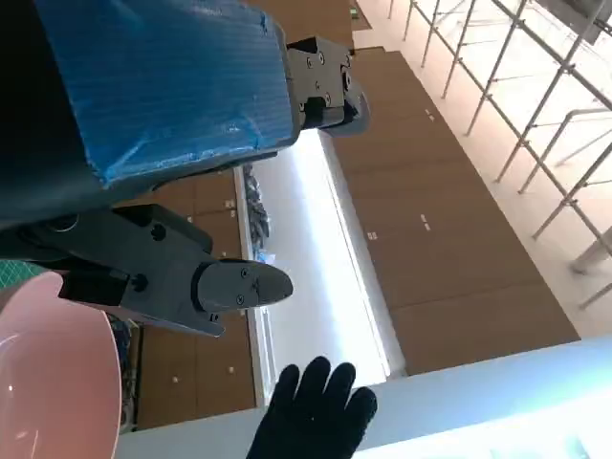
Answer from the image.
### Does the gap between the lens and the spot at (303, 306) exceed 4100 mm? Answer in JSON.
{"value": false}

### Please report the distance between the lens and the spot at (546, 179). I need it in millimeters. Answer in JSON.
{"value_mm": 2762}

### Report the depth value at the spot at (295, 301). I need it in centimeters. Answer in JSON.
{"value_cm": 206.5}

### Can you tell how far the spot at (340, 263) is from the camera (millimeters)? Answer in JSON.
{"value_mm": 2159}

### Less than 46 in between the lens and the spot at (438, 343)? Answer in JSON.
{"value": false}

